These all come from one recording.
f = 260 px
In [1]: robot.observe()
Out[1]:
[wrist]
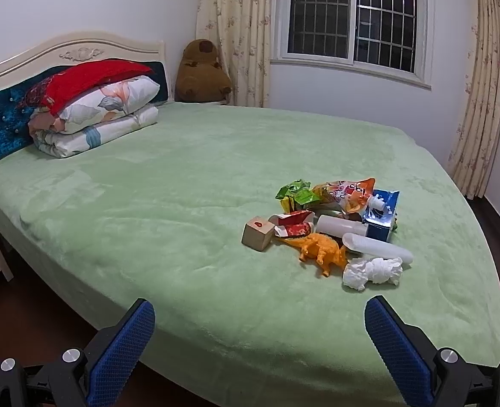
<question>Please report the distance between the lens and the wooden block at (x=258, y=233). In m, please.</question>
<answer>0.383 m.</answer>
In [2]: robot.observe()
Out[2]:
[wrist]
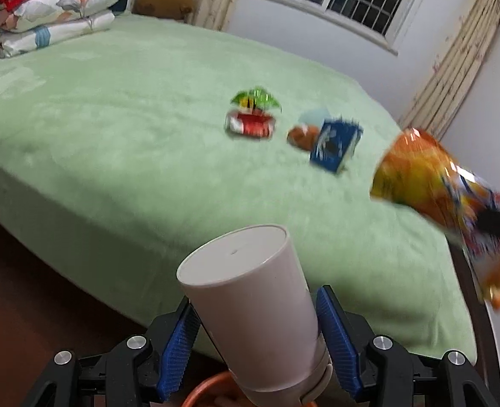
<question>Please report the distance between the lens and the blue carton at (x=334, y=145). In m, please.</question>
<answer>Looks like 0.369 m.</answer>
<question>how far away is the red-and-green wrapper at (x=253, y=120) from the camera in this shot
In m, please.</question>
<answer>The camera is 0.380 m from the red-and-green wrapper at (x=253, y=120).</answer>
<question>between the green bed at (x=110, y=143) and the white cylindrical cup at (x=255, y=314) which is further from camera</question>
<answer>It's the green bed.</answer>
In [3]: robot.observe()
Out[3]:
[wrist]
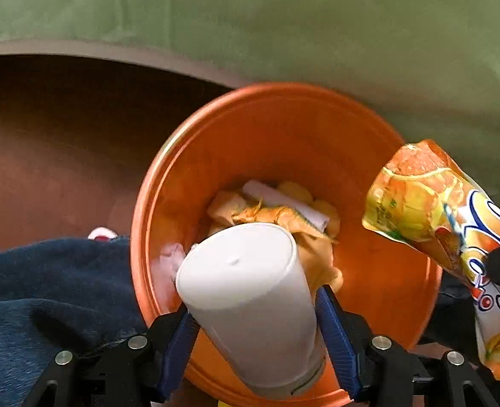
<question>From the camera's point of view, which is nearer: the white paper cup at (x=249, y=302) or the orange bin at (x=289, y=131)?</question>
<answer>The white paper cup is in front.</answer>
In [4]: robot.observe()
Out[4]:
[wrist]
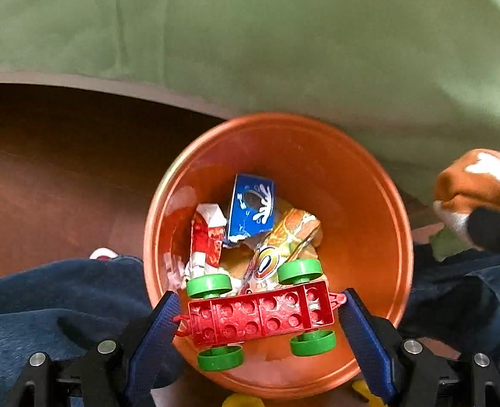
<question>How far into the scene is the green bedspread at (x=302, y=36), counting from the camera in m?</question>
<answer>0.150 m.</answer>
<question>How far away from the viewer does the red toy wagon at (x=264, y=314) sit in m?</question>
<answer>The depth is 0.094 m.</answer>
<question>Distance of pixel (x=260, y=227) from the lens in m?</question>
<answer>Somewhere near 0.279 m.</answer>
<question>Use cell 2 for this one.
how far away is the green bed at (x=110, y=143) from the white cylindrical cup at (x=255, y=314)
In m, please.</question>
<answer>approx 0.291 m</answer>
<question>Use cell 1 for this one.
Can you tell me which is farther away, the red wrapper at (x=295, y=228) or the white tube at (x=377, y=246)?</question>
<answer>The red wrapper is further.</answer>
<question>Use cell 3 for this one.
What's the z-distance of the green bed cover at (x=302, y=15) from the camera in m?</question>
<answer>That's 0.123 m.</answer>
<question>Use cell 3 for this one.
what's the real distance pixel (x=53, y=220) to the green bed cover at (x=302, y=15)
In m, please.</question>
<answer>~0.504 m</answer>
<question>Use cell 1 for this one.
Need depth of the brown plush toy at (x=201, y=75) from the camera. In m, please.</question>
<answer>I'd say 2.264 m.</answer>
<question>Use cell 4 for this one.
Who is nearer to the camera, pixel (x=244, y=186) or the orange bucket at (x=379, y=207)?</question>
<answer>The orange bucket at (x=379, y=207), I think.</answer>
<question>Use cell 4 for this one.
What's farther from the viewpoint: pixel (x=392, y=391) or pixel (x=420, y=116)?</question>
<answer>Pixel (x=420, y=116), by depth.</answer>
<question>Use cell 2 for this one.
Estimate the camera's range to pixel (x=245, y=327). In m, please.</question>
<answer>0.080 m from the camera.</answer>
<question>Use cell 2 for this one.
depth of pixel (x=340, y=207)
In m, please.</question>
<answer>Pixel (x=340, y=207) sits about 0.311 m away.</answer>
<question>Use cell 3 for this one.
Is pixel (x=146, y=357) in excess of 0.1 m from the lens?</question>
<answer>no</answer>
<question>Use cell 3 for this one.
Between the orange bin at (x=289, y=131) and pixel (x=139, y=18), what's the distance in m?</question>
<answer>I'd say 0.156 m.</answer>
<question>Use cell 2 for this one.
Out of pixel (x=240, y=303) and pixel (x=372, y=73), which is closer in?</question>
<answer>Pretty sure it's pixel (x=240, y=303).</answer>
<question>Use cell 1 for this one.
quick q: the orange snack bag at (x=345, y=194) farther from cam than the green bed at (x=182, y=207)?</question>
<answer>no</answer>
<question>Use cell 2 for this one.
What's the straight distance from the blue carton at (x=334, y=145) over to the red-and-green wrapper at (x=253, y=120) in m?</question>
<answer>Looks like 0.125 m.</answer>
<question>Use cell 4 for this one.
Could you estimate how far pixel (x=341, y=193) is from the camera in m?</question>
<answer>It's about 0.290 m away.</answer>
